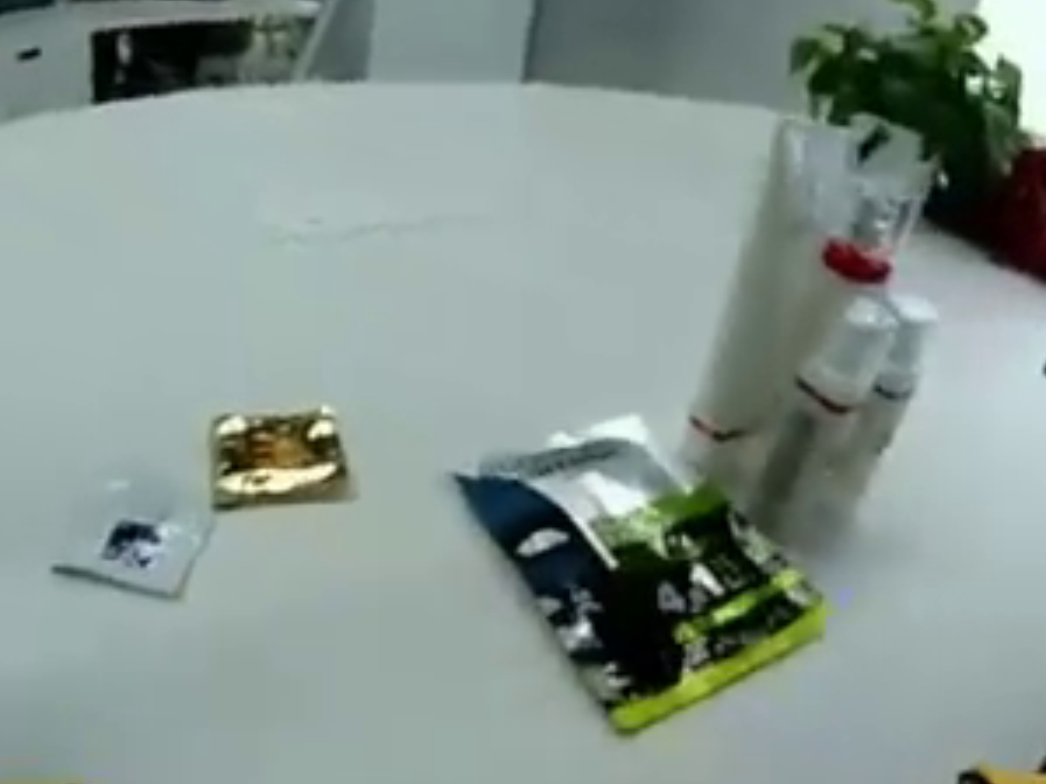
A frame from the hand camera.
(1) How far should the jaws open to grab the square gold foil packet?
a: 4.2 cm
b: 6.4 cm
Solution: b
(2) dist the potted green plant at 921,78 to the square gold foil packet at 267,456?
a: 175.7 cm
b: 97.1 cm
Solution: b
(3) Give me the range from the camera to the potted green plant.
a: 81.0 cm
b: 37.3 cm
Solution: a
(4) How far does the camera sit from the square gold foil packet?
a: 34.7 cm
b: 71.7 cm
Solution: a
